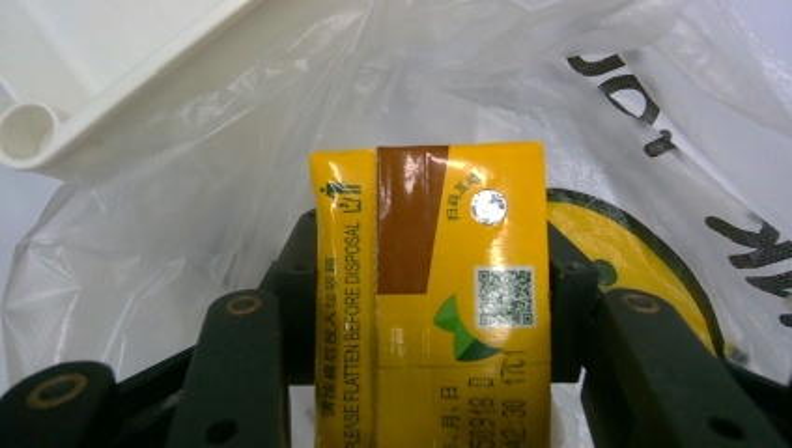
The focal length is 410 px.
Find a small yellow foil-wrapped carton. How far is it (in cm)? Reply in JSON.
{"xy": [432, 301], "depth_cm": 7.4}
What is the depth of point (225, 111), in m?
0.12
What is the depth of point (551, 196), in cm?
17.6
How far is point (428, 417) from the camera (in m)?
0.07
